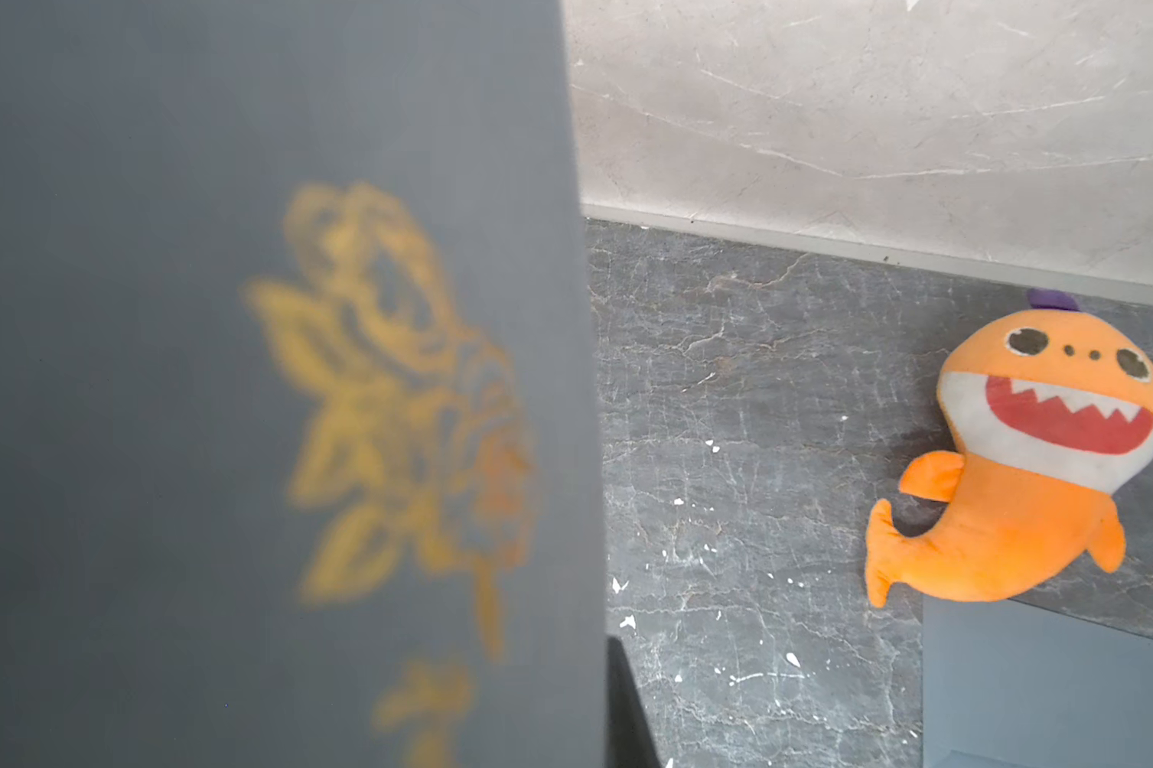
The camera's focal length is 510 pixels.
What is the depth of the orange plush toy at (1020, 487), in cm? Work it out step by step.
Real size ≈ 19.3 cm
Opposite edges: (965, 600), (1102, 321)
Apparent size = √((1102 − 965)² + (600 − 321)²) = 311 px
Depth = focal length × real size ÷ apparent size = 510 × 19.3 ÷ 311 = 31.6 cm
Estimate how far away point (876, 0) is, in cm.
35.5
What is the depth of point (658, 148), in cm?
50.9
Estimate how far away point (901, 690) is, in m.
0.329
